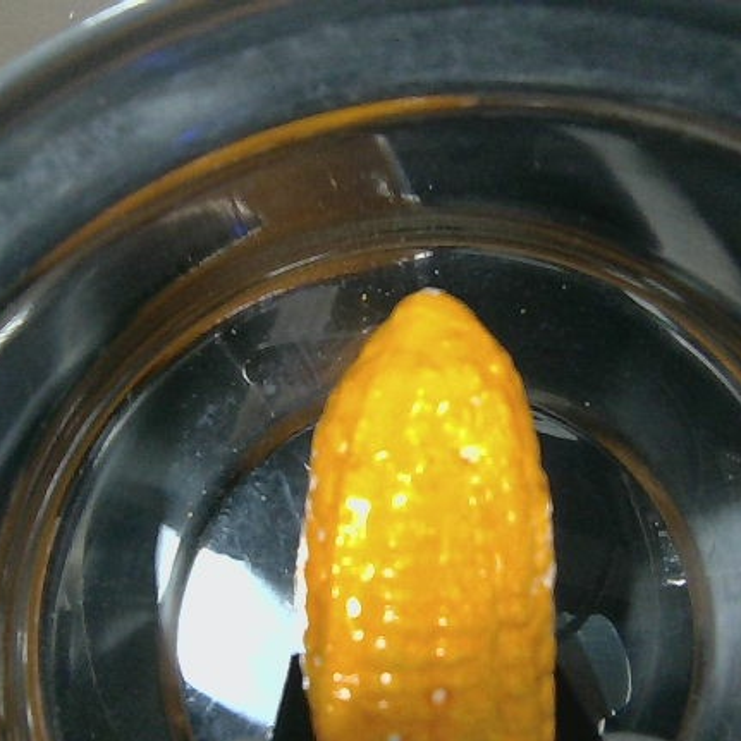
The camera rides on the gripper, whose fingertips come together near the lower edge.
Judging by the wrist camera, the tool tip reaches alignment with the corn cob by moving up.
